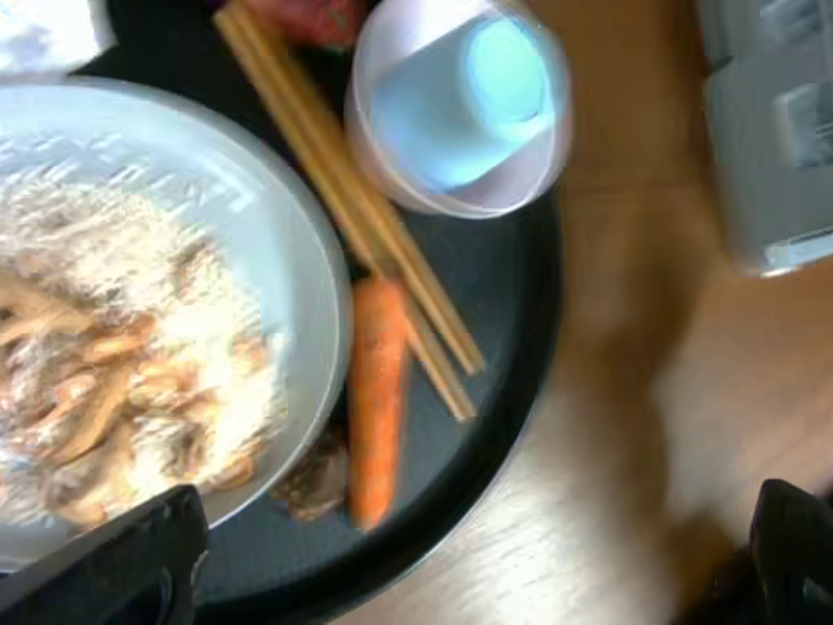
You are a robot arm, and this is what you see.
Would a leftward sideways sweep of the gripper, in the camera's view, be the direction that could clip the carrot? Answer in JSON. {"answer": "yes"}
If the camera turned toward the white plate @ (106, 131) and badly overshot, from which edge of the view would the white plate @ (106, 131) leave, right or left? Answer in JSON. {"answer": "right"}
